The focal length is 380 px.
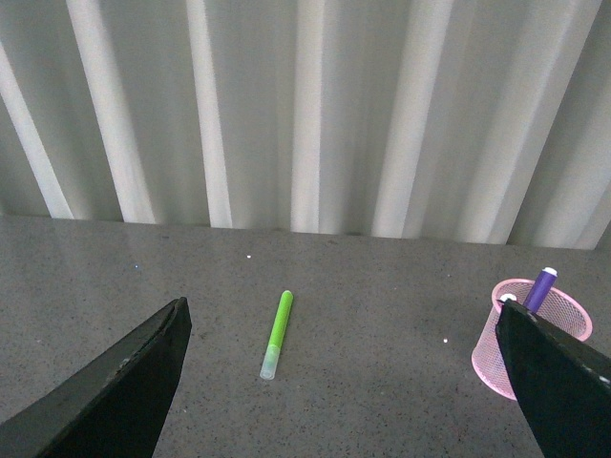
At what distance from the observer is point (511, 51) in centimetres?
52.5

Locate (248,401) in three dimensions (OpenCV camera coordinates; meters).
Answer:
(-0.057, 0.169, 0.386)

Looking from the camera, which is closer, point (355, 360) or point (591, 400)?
point (591, 400)

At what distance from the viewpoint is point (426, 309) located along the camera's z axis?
51.5 cm

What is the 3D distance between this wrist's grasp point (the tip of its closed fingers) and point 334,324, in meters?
0.40

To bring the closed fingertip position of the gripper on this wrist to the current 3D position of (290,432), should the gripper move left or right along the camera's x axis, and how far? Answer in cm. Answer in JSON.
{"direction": "left", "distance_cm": 2.3}

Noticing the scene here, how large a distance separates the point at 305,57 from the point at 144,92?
25.1cm

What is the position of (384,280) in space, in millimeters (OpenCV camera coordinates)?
(118, 68, 568)

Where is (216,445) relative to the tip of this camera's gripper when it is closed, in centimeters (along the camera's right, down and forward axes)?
(-9.0, 17.2, 24.5)

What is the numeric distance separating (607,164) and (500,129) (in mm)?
171

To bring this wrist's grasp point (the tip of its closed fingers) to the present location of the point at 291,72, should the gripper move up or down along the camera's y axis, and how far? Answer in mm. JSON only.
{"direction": "up", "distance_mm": 258}

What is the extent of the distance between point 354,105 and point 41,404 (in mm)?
568

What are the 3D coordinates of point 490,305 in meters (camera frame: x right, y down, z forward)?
(0.257, 0.099, 0.527)

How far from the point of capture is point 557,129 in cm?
59.1

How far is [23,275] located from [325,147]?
0.48m

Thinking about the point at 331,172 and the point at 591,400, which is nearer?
the point at 591,400

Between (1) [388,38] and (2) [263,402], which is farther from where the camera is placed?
(1) [388,38]

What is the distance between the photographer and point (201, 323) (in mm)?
475

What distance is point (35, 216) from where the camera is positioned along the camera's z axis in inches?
27.25

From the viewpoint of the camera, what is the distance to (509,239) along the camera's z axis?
0.70 m

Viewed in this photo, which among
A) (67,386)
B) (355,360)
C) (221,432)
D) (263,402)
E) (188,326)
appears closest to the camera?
(67,386)

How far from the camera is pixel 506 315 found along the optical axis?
97mm

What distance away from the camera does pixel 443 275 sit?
23.00 inches

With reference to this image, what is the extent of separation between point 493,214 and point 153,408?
2.165 ft

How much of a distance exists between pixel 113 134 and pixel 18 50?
0.15m

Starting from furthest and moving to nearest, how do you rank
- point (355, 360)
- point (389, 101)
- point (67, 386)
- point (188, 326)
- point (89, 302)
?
point (389, 101), point (89, 302), point (355, 360), point (188, 326), point (67, 386)

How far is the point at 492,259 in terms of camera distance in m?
0.63
